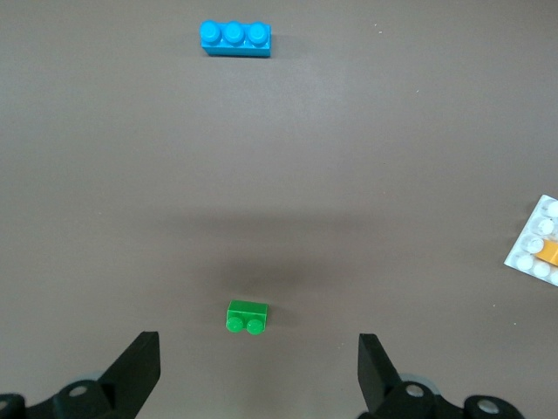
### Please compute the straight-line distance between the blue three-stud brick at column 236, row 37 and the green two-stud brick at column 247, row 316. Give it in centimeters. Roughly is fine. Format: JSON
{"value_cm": 40}

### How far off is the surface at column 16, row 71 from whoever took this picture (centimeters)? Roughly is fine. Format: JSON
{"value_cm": 50}

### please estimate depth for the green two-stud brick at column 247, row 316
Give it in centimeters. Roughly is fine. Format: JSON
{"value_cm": 53}

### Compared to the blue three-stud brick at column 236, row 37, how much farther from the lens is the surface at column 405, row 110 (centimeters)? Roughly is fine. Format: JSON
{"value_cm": 7}

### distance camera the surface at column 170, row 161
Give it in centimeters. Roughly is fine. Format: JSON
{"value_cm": 53}

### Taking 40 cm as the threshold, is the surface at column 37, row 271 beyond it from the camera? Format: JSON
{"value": true}

